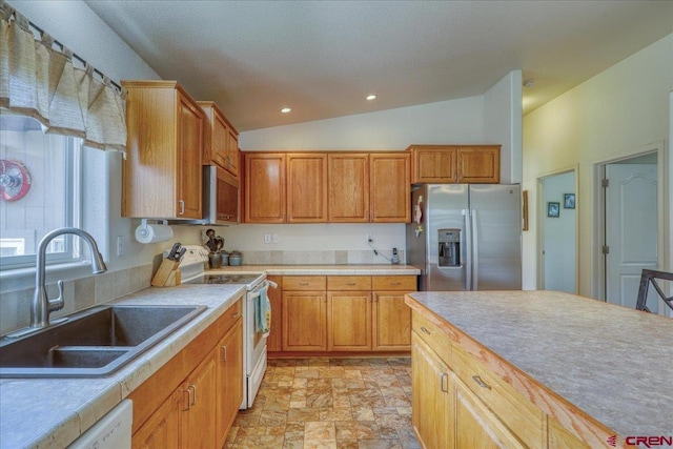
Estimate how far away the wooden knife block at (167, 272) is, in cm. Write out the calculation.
Endpoints: (152, 279), (180, 279)
True size ≈ 20.1 cm
Size in pixels = 180 − 152 = 28 px
Focal length ≈ 320 px
Depth = focal length × true size ÷ size in pixels = 320 × 20.1 ÷ 28 = 229.7 cm
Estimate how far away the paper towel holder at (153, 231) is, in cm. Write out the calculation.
Endpoints: (134, 232), (173, 231)
True size ≈ 24.8 cm
Size in pixels = √((173 − 134)² + (232 − 231)²) = 39 px
Depth = focal length × true size ÷ size in pixels = 320 × 24.8 ÷ 39 = 203.5 cm
